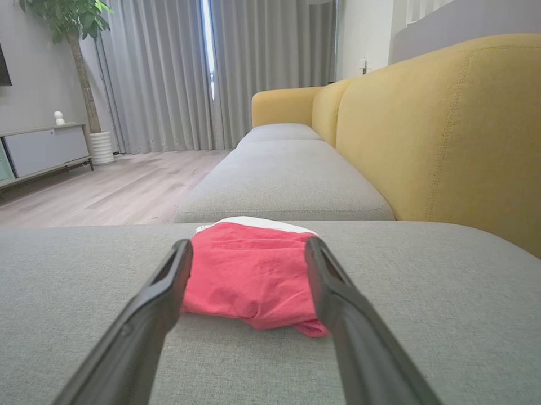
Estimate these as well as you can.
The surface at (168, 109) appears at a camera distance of 367 centimeters.
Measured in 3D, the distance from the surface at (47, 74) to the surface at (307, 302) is 361 centimeters.
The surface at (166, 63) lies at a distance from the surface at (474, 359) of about 405 centimeters.
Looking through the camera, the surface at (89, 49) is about 328 centimeters away.
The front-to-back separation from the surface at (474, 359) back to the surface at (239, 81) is 332 centimeters.
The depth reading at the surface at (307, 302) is 24 centimeters.
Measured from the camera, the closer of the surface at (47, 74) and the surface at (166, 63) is the surface at (47, 74).
